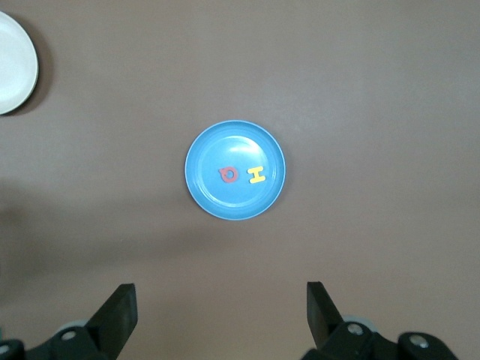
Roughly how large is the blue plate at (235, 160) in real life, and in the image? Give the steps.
Physical size: about 19.8 cm
Opposite edges: (235, 120), (235, 220)
Size in pixels = 220 - 120 = 100 px
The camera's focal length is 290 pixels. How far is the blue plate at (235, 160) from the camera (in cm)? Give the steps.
Depth = focal length * physical size / size in pixels = 290 * 19.8 / 100 = 57.4 cm
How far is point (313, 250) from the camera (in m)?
0.61
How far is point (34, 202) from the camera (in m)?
0.60
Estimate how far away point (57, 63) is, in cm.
57.0
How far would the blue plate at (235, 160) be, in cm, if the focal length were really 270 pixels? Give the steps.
Depth = focal length * physical size / size in pixels = 270 * 19.8 / 100 = 53.5 cm
